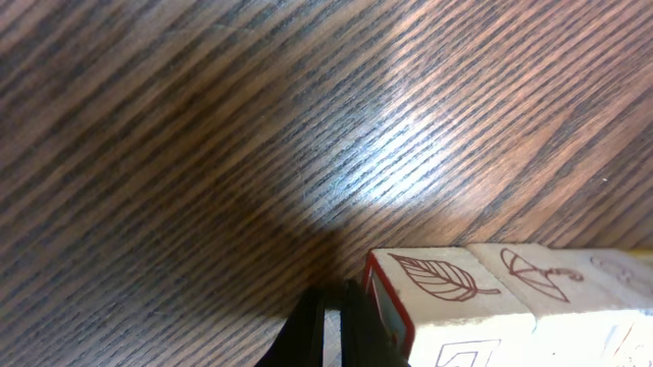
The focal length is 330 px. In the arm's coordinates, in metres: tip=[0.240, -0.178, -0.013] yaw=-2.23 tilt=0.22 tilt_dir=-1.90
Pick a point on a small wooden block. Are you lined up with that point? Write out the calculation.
Small wooden block: at (456, 321)
Going straight down, the gripper lands at: (323, 299)
Gap right in the picture ≈ 0.023 m
Gap up in the picture ≈ 0.015 m (measured in the arm's xy plane; from this camera angle, the point appears below the landing spot)
Picture right, in the arm's axes = (cos(yaw), sin(yaw)) = (cos(-2.23), sin(-2.23)) = (-0.612, -0.790)
Picture up, in the arm's axes = (-sin(yaw), cos(yaw)) = (0.790, -0.612)
Move = gap right · picture right + gap up · picture up = 0.023 · (-0.612, -0.790) + 0.015 · (0.790, -0.612) = (-0.002, -0.027) m
Target = tip + move = (0.240, -0.178) + (-0.002, -0.027) = (0.238, -0.205) m
Distance to move = √((-0.002)² + (-0.027)²) = 0.027 m
Lined up (within 0.02 m)? 0.027 ≥ 0.02, so no
